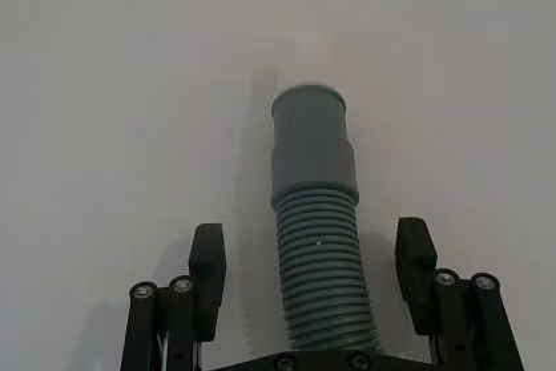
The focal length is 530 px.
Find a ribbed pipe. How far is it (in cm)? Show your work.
Position in the image: (323, 286)
Edges: (281, 279), (360, 265)
Size in pixels = sqrt((360 - 281)**2 + (279 - 265)**2) = 80 px
Real size ~ 2.4 cm
Distance = focal length * real size / size in pixels = 530 * 2.4 / 80 = 15.9 cm
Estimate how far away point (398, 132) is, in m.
0.194
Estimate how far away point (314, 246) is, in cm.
15.5
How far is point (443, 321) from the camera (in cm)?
13.3
